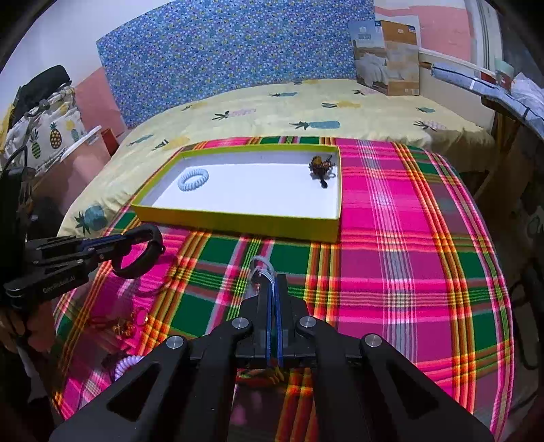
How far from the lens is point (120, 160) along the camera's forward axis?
2.300 ft

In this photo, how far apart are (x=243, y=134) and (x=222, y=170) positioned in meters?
0.352

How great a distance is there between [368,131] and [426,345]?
1.968 feet

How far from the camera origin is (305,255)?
19.8 cm

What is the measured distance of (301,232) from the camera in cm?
20.1

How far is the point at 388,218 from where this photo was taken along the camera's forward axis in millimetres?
211

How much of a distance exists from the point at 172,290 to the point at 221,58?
1410 millimetres

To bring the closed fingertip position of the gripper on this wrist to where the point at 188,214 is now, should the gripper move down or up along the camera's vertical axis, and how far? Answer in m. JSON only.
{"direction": "up", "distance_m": 0.052}

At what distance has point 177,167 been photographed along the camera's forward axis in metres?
0.346

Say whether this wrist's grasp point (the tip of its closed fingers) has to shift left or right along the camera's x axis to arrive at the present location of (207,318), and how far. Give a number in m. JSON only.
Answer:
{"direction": "left", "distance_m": 0.057}

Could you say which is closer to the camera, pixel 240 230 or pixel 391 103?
pixel 240 230

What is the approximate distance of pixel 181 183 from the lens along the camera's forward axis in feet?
1.044

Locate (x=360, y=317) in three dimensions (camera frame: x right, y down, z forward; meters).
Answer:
(0.073, 0.072, 0.147)

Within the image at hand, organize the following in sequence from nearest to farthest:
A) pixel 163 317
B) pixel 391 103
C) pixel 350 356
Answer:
pixel 350 356 < pixel 163 317 < pixel 391 103

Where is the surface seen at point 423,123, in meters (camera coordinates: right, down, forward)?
(0.605, -0.413, 0.587)

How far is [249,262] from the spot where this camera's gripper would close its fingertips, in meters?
0.075

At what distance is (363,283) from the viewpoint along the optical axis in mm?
167

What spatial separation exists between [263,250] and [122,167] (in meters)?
0.734

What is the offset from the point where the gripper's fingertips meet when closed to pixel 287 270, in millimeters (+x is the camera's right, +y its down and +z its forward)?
(14, 3, 60)

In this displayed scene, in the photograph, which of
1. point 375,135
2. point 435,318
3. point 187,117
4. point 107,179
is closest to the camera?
point 435,318

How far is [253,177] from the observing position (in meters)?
0.299

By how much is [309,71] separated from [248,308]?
155.2 cm

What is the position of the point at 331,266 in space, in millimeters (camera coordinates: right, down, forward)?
(56, 35, 185)

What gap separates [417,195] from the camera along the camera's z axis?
0.227m

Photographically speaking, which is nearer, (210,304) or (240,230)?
(210,304)

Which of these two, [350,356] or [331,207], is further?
[331,207]

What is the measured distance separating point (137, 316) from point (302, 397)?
0.173 metres
